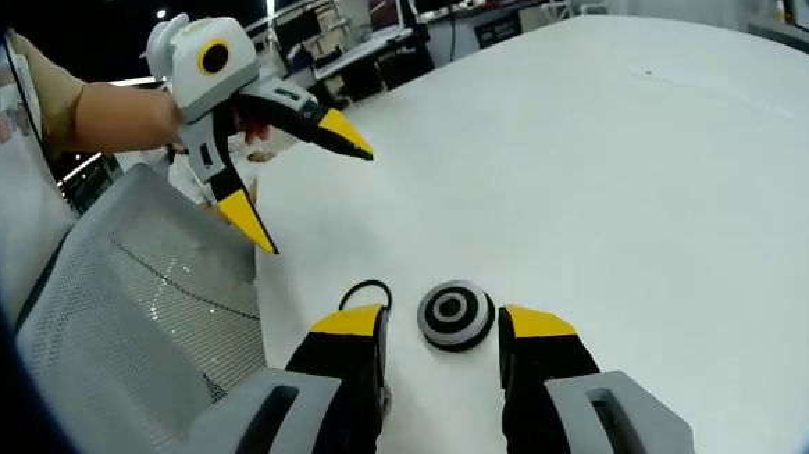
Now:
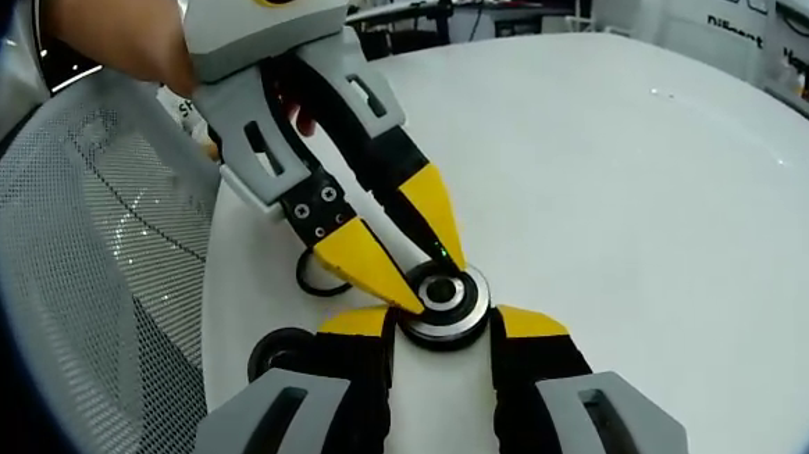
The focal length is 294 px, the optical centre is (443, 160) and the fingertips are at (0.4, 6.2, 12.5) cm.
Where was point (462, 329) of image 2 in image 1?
[470, 333]
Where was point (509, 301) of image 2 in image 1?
[517, 302]
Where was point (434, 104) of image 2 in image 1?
[427, 133]
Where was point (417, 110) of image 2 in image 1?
[413, 143]
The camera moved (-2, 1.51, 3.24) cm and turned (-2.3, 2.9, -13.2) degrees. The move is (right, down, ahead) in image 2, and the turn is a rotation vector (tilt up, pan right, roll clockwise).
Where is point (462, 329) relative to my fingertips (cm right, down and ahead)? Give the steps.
Match in image 1: (470, 333)
Lens distortion: too large to triangulate
Depth ~ 10.6 cm
Right of the camera ~ 0.8 cm
Down from the camera ~ 6.9 cm
From the fingertips = (right, down, depth) - fingertips = (0.8, 6.9, 10.6) - (0.4, 6.2, 12.5) = (0.4, 0.7, -1.9) cm
Is that point where the fingertips would close? yes
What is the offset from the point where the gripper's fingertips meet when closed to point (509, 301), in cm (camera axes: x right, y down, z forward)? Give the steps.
Match in image 1: (517, 302)
Lens distortion: too large to triangulate
Depth ~ 13.1 cm
Right of the camera ~ 3.3 cm
Down from the camera ~ 7.0 cm
From the fingertips = (right, down, depth) - fingertips = (3.3, 7.0, 13.1) - (0.4, 6.2, 12.5) = (2.9, 0.8, 0.6) cm
Is that point where the fingertips would close? maybe
